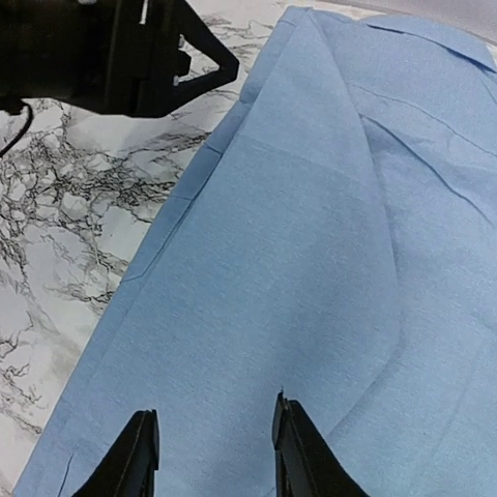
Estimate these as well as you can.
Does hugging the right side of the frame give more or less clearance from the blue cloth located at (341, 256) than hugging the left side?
less

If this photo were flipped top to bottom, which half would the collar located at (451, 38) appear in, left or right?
right

